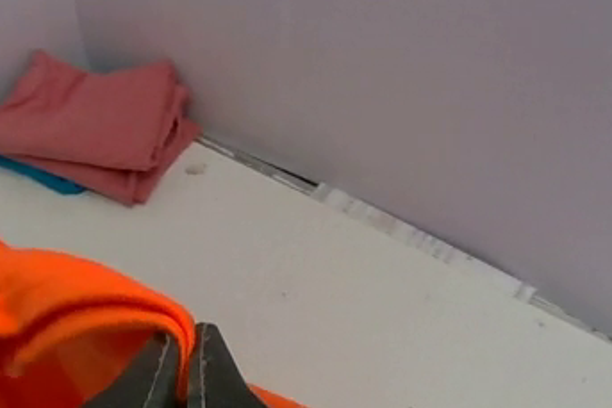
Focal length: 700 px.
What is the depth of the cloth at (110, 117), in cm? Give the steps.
Physical size ≈ 27.1 cm
Edges: (16, 82), (186, 147)
Apparent size = √((186 - 16)² + (147 - 82)²) = 182 px
Depth = focal length × physical size / apparent size = 700 × 27.1 / 182 = 104.2 cm
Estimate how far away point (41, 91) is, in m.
1.042
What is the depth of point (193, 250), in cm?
92.1
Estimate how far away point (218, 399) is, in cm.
9.7
